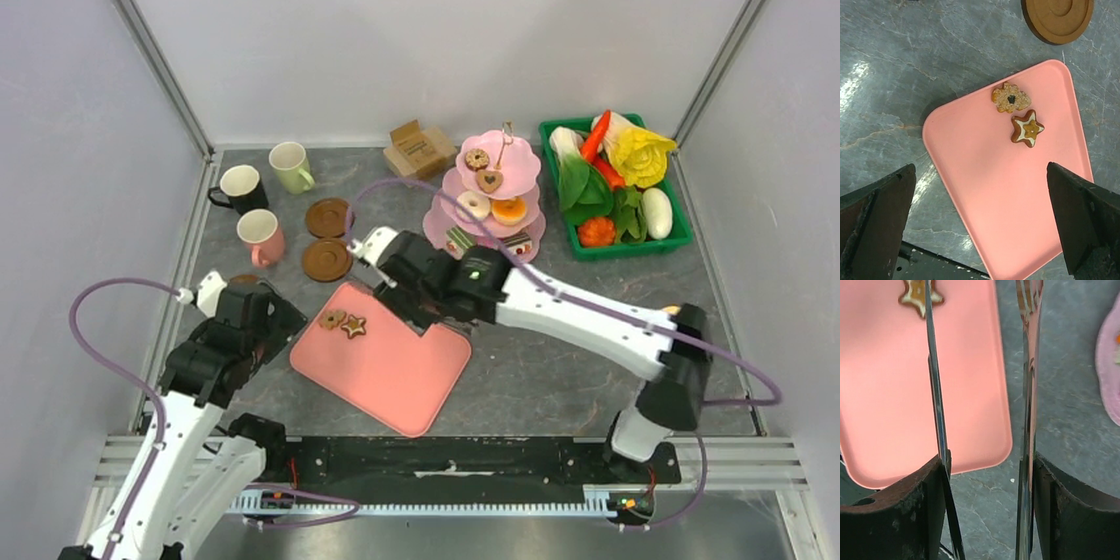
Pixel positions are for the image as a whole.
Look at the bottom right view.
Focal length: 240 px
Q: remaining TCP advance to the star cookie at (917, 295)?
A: Approximately 0.207 metres
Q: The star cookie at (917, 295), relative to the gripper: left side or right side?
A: Left
